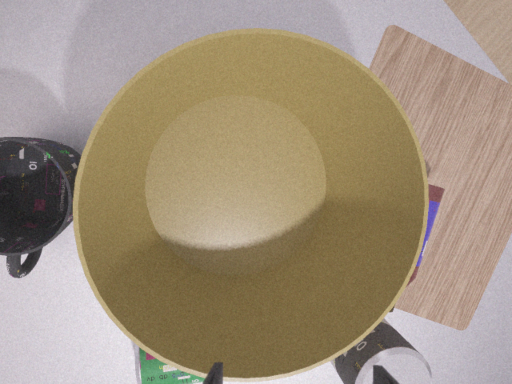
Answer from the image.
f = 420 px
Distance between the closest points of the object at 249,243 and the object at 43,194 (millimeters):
16 mm
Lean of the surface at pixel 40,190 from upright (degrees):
90°
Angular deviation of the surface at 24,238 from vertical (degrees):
3°
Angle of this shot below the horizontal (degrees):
77°
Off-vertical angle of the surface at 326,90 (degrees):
12°
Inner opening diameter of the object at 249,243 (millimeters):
241 mm
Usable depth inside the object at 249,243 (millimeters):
135 mm
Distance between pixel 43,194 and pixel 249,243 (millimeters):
204 mm
